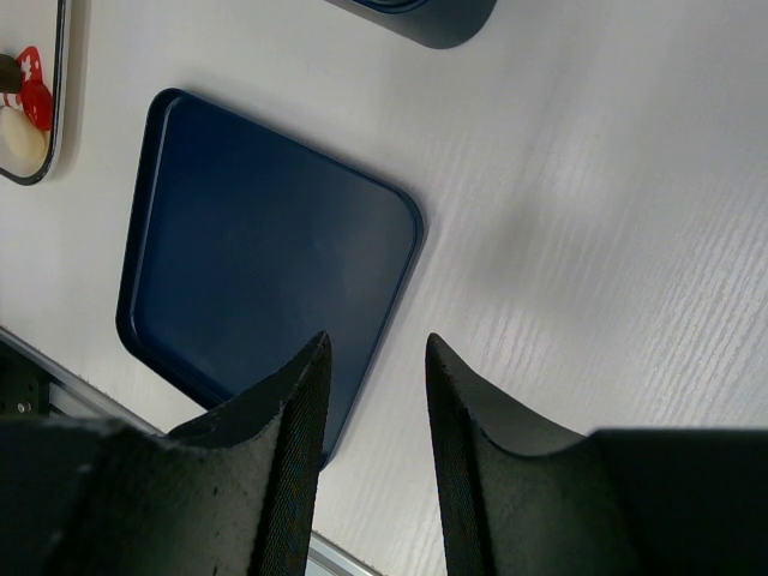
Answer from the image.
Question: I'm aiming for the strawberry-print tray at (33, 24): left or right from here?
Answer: left

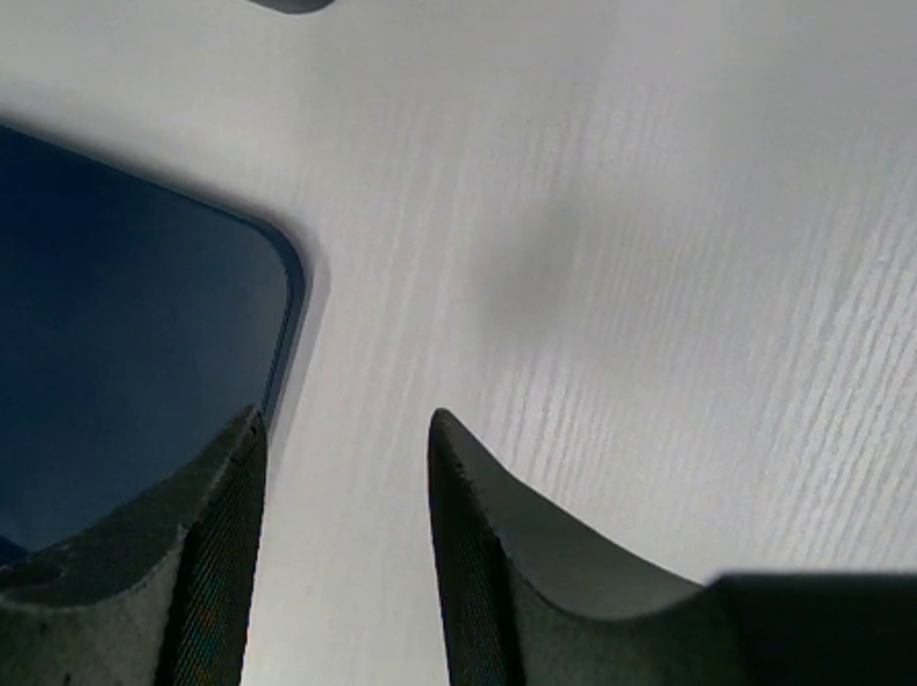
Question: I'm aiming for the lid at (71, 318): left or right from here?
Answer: left

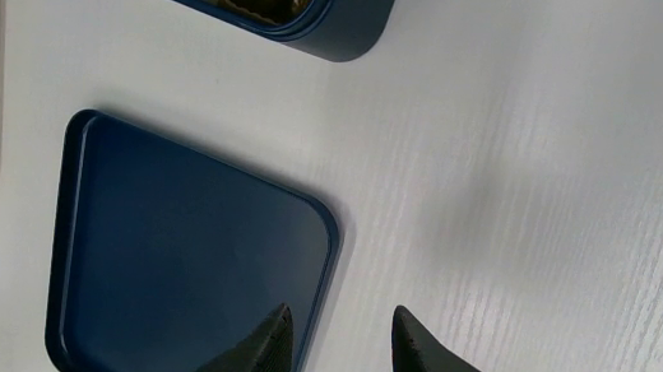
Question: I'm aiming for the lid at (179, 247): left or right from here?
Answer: left

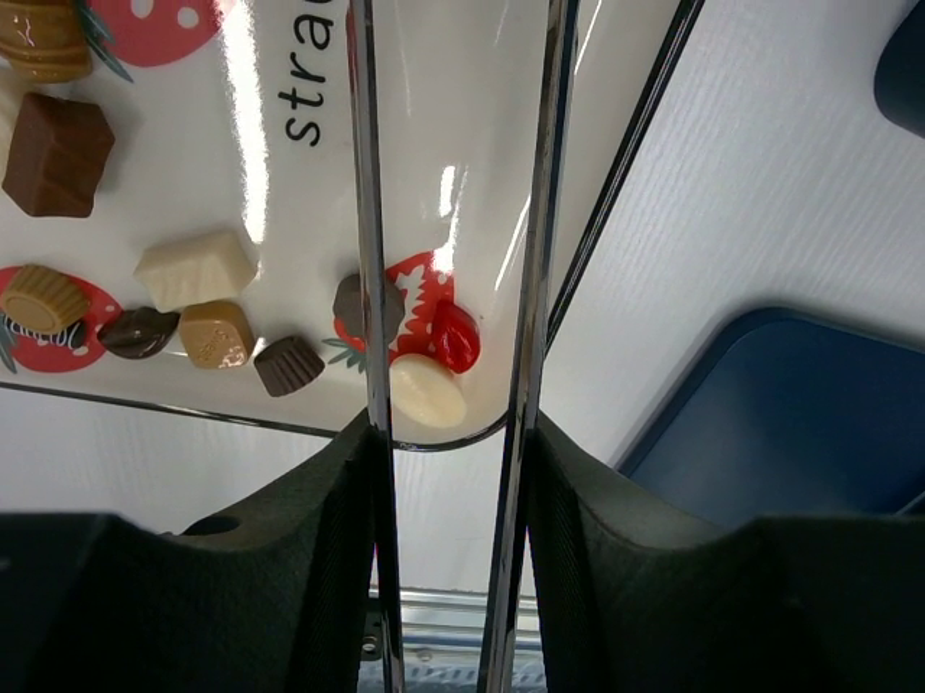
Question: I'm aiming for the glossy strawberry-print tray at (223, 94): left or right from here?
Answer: left

